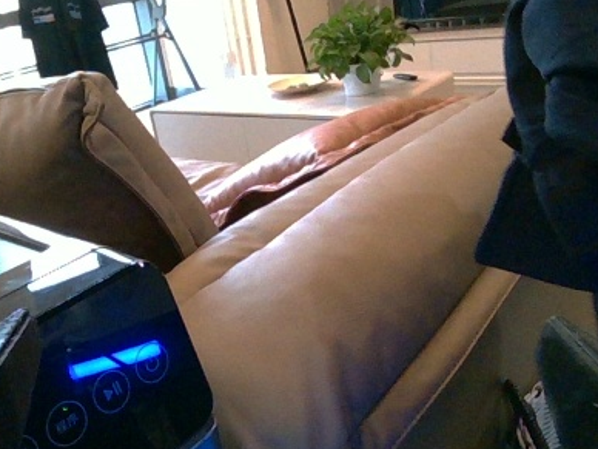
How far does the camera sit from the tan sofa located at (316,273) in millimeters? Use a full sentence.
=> From the lens, the tan sofa located at (316,273) is about 522 millimeters away.
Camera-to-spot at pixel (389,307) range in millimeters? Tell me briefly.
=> The spot at pixel (389,307) sits 537 millimeters from the camera.
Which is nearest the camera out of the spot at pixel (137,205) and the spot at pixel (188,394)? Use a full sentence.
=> Of the spot at pixel (137,205) and the spot at pixel (188,394), the lower depth value goes to the spot at pixel (188,394).
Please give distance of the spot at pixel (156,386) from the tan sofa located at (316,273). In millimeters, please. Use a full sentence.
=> The spot at pixel (156,386) and the tan sofa located at (316,273) sit about 254 millimeters from each other.
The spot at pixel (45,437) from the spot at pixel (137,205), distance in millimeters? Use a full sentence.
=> The vector from the spot at pixel (45,437) to the spot at pixel (137,205) has a length of 409 millimeters.
